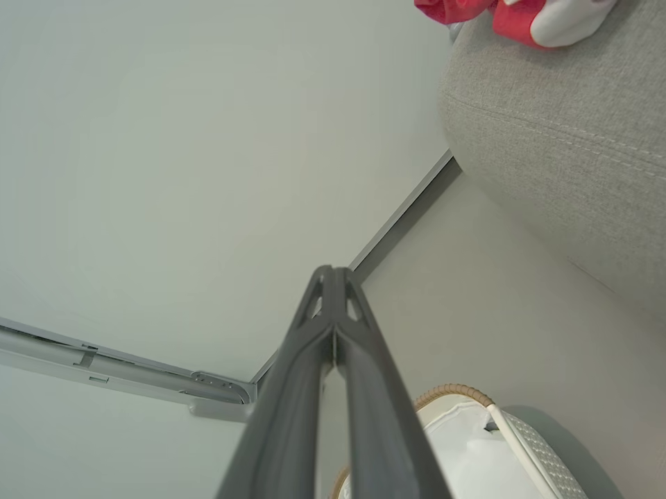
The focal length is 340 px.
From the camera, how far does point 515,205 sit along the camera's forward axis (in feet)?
1.05

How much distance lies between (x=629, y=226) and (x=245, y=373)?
0.93 m

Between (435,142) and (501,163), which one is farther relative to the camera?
(435,142)

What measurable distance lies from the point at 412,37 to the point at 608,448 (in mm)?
634

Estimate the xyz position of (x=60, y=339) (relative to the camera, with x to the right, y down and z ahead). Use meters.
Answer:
(-0.626, 0.207, 0.745)

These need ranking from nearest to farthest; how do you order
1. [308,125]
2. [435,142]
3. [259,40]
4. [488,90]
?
[488,90] < [259,40] < [308,125] < [435,142]

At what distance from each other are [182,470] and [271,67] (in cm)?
77.5

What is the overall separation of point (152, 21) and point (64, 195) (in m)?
0.34

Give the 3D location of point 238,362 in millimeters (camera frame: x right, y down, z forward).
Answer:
(-256, 305, 908)

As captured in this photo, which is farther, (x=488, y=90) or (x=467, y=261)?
(x=467, y=261)

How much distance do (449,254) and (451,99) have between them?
39.8cm

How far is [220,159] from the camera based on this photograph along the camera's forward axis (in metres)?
0.61

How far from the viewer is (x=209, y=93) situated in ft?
1.81

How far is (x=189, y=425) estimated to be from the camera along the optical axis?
28.99 inches

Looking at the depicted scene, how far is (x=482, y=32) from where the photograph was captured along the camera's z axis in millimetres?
295

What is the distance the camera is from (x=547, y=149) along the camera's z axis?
0.755 feet

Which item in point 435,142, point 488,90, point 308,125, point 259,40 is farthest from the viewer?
point 435,142

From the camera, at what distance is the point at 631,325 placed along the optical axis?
15.98 inches

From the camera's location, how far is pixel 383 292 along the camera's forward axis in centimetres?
79.2

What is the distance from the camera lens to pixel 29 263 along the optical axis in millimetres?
632

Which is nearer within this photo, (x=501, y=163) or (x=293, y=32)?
(x=501, y=163)

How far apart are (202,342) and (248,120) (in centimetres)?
55.6

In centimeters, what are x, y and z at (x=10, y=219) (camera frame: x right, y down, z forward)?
(-58.6, -5.5, 57.8)
